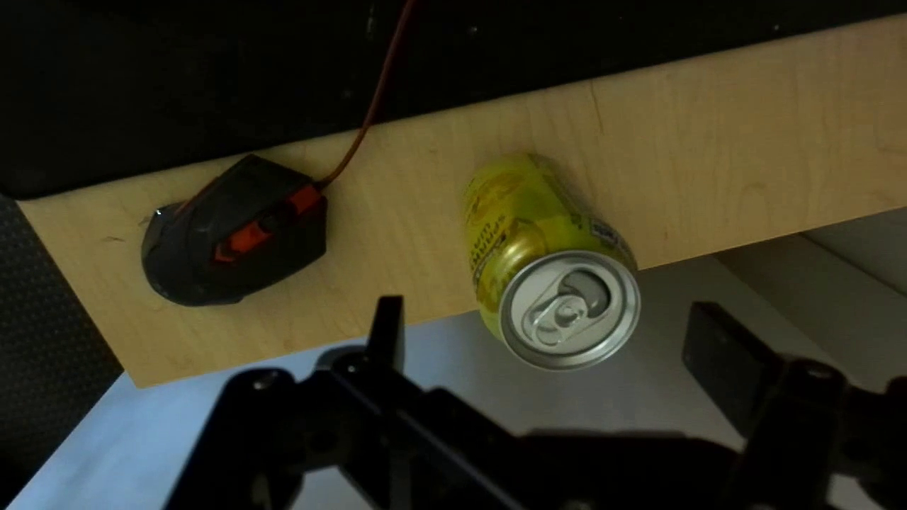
If a crop mistakenly cut the dark computer mouse out of the photo, which half was removed, right or left? -> left
Would the dark computer mouse be on the left or right hand side of a person looking over the camera's shoulder? -> left
